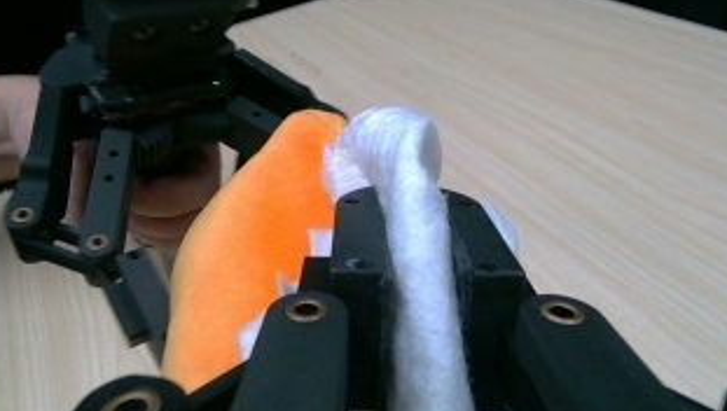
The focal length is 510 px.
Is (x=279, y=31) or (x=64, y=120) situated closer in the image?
(x=64, y=120)

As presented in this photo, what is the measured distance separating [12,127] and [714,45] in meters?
0.524

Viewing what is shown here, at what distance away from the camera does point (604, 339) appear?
0.209 ft

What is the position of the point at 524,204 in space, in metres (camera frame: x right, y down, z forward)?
(0.095, -0.001, 0.301)

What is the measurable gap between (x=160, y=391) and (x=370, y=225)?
44 mm

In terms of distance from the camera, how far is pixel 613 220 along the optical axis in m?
0.285

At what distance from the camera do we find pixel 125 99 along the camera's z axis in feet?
0.580

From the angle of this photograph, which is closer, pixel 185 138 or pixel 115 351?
pixel 185 138

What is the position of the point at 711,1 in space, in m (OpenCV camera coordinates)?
(0.969, -0.570, 1.409)

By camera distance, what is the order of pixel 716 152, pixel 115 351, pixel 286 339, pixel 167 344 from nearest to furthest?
pixel 286 339
pixel 167 344
pixel 115 351
pixel 716 152

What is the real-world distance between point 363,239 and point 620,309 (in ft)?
0.663

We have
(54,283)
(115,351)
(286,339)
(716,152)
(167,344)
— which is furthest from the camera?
(716,152)

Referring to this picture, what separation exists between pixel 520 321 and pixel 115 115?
0.155m

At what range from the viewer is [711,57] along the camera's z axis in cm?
41.9

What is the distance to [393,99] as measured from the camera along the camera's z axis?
40.9 centimetres

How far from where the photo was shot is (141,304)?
0.460ft

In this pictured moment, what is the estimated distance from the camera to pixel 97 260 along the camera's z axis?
0.145 metres

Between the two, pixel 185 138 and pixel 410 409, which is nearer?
pixel 410 409

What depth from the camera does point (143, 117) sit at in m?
0.183

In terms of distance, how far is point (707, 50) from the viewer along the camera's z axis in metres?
0.429

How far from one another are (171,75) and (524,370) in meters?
0.174

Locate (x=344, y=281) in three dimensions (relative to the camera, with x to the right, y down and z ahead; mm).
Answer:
(-3, 11, 75)
